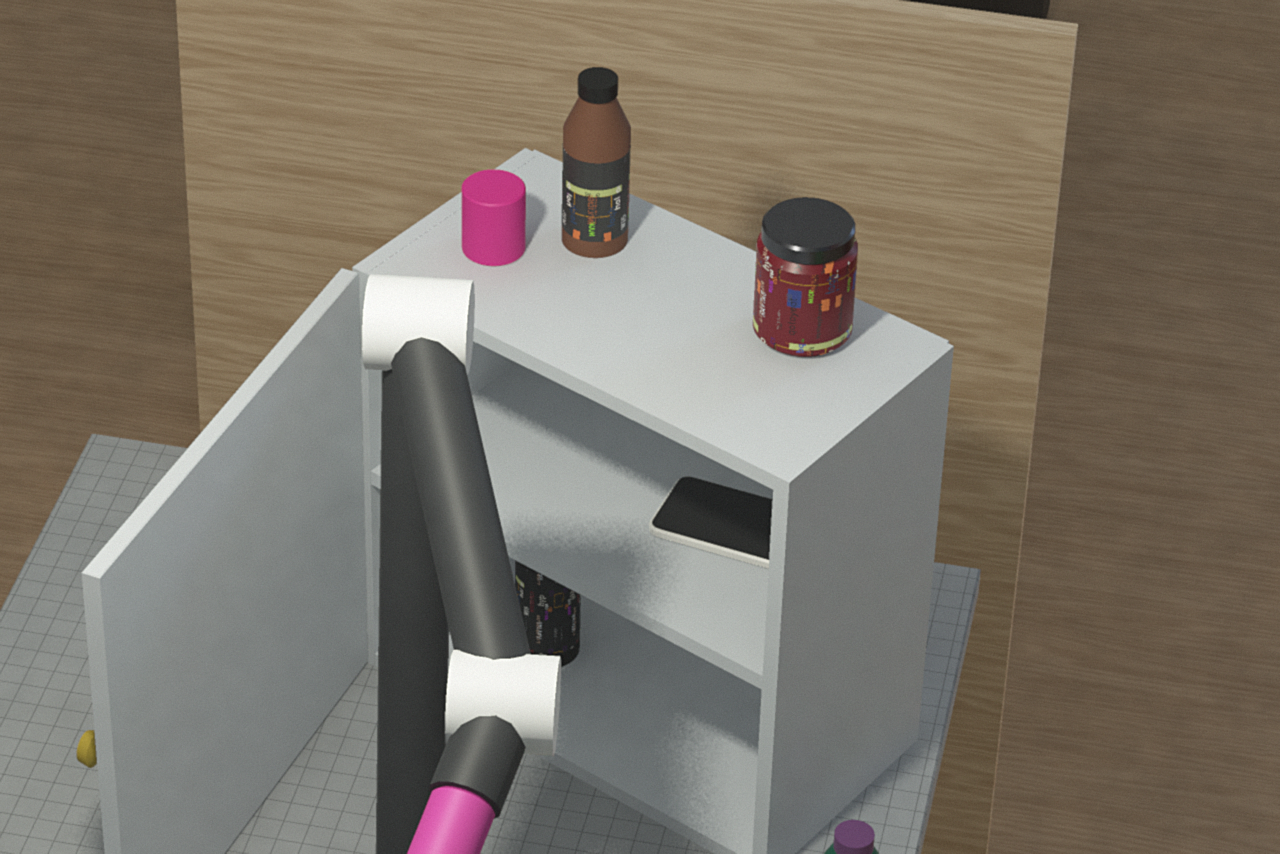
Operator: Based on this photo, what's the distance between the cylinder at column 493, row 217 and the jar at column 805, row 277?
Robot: 0.25 m
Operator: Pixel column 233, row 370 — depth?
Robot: 3.78 m
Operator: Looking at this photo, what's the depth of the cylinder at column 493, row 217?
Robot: 2.94 m
